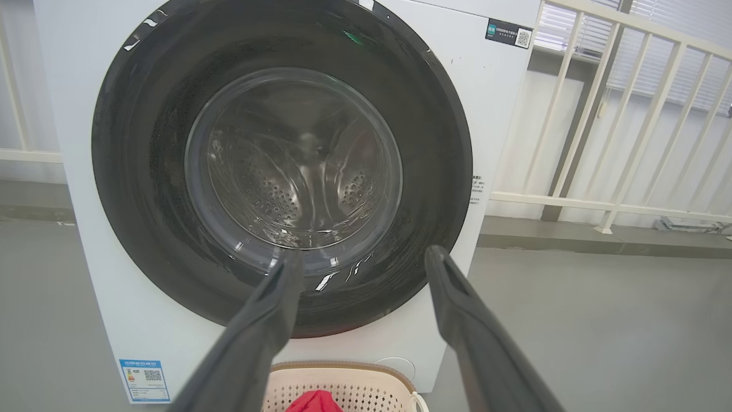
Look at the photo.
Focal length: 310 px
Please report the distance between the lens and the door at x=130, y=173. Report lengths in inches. Its depth is about 14.7 inches.
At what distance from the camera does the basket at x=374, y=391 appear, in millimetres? About 561 millimetres.
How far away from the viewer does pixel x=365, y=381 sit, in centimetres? 56.1 centimetres or so.
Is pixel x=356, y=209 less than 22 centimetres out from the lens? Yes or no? no
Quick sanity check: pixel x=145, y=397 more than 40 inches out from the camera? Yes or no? no
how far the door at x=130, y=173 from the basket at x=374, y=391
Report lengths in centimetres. It's about 52.6 centimetres.
